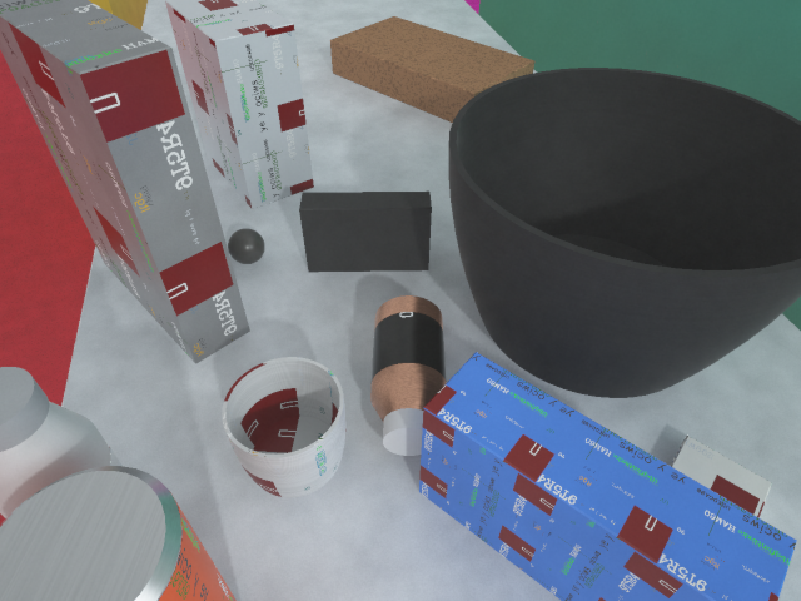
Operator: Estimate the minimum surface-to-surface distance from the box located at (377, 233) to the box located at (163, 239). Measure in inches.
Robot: 3 inches
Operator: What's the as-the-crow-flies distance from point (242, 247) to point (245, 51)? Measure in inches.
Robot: 6 inches
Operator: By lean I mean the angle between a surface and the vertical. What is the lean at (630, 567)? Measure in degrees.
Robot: 0 deg
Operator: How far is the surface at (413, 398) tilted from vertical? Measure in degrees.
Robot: 60 deg
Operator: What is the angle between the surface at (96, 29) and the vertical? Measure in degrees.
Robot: 90 deg
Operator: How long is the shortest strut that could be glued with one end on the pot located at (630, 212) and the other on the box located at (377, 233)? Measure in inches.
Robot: 1 inch
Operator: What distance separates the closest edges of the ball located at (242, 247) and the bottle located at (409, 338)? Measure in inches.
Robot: 5 inches
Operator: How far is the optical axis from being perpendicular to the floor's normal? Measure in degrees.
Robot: 45 deg
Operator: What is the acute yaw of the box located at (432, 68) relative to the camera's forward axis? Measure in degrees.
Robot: 48 deg
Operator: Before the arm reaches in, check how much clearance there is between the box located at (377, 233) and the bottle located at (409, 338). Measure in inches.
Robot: 3 inches
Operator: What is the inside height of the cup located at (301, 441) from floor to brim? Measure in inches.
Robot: 2 inches
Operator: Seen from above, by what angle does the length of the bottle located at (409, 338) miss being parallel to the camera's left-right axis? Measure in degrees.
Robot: 89 deg
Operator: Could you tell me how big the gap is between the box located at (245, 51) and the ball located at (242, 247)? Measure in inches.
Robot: 2 inches
